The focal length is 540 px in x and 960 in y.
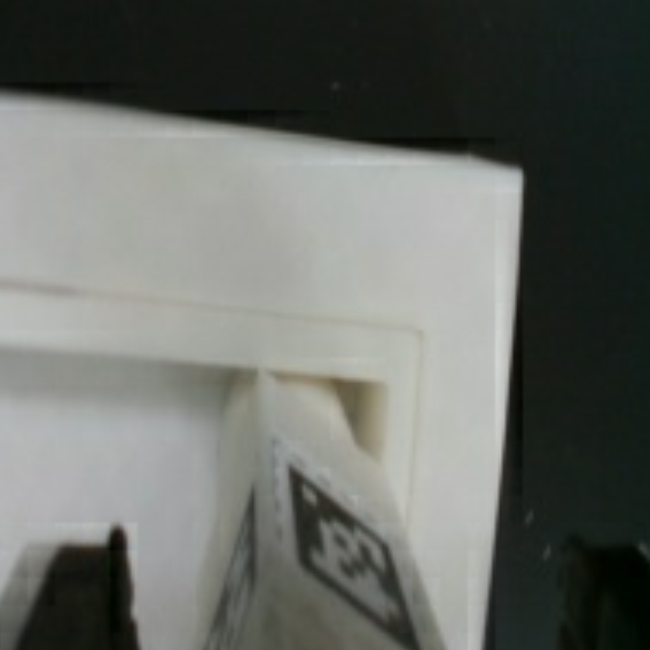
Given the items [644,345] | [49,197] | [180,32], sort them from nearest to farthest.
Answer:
[49,197] → [180,32] → [644,345]

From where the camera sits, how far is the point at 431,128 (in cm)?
14.2

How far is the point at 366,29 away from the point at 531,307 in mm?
63

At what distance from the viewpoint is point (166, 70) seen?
130mm

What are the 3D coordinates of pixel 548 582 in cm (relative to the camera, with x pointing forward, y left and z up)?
(16.5, -6.6, -4.3)

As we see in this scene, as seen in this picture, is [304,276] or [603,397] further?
[603,397]

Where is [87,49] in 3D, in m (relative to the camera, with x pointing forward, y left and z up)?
(0.127, 0.056, 0.037)

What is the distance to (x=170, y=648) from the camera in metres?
0.146

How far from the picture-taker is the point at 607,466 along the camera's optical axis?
16.3 centimetres

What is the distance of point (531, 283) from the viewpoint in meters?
0.152

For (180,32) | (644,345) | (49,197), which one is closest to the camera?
(49,197)

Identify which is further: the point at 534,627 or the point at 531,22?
the point at 534,627

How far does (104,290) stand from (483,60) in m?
0.098

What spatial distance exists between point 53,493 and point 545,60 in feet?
0.463

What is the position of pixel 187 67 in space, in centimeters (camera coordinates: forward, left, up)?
(13.1, 3.4, 3.5)

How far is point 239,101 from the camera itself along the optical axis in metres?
0.133

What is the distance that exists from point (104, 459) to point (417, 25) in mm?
101

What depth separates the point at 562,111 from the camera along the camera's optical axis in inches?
5.77

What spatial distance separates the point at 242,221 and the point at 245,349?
15 mm

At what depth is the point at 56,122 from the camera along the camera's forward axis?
3.97 inches

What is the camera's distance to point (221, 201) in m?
0.108
